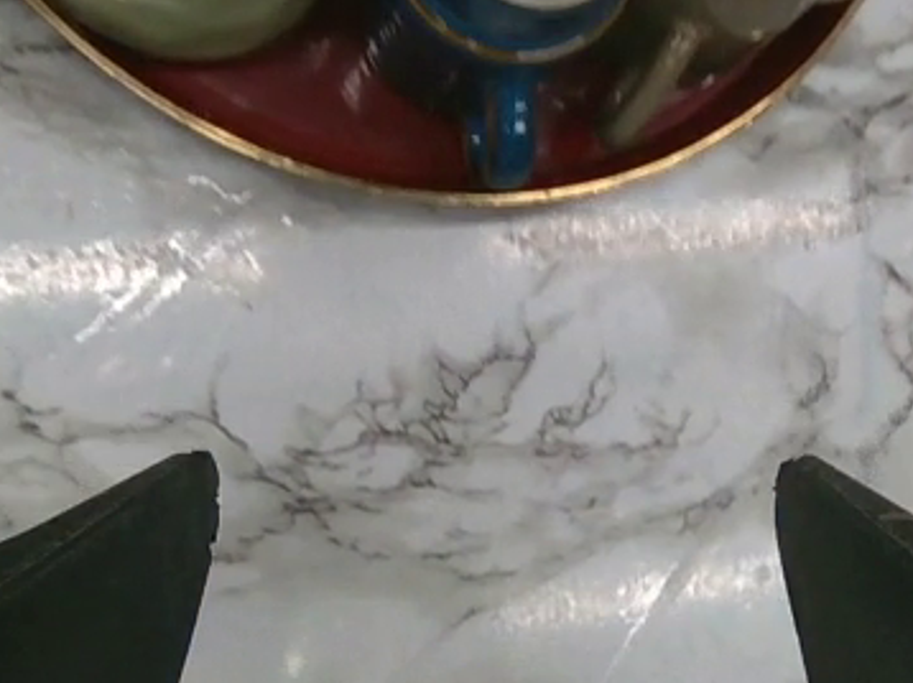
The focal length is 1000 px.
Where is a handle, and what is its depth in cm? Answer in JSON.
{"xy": [638, 100], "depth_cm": 27.2}
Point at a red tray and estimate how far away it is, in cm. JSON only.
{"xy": [281, 110], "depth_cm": 28.1}
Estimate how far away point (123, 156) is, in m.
0.27
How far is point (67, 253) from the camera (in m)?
0.27
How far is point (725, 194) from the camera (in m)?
0.32
